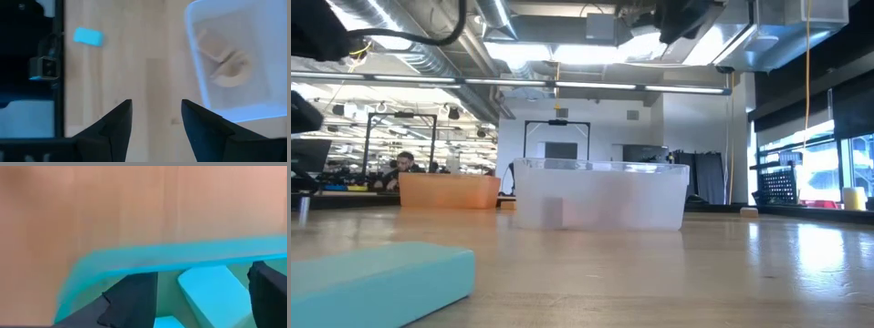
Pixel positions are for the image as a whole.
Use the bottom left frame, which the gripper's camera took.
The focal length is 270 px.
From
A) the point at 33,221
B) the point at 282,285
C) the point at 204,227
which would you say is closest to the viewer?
the point at 282,285

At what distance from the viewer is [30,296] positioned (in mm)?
138

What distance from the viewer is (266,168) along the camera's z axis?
7.00 inches

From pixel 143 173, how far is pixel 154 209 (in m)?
0.021

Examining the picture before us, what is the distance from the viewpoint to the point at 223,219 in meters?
0.172

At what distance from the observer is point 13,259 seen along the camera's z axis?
0.436 ft

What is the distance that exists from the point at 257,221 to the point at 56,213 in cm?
13.1

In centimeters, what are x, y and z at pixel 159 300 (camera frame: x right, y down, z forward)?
(1.0, 3.1, 16.3)

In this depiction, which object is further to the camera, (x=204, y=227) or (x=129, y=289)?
(x=204, y=227)

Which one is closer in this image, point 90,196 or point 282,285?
point 282,285

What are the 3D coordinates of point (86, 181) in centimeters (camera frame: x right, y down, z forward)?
(-2.8, -3.3, 13.7)

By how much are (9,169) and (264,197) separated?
0.509 ft

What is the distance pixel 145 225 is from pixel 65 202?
44 millimetres

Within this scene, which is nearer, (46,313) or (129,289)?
(129,289)

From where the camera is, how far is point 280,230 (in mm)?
193

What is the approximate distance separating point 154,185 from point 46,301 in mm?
82

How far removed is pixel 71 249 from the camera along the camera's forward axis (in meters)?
0.141

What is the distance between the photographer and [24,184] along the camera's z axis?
128 millimetres

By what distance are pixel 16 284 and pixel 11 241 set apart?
0.020 meters

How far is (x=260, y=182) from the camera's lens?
0.178 m

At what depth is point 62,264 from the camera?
141mm

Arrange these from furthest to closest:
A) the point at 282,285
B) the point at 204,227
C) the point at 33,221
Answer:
1. the point at 204,227
2. the point at 33,221
3. the point at 282,285

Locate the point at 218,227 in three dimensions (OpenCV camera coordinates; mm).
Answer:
(49, -13, 171)
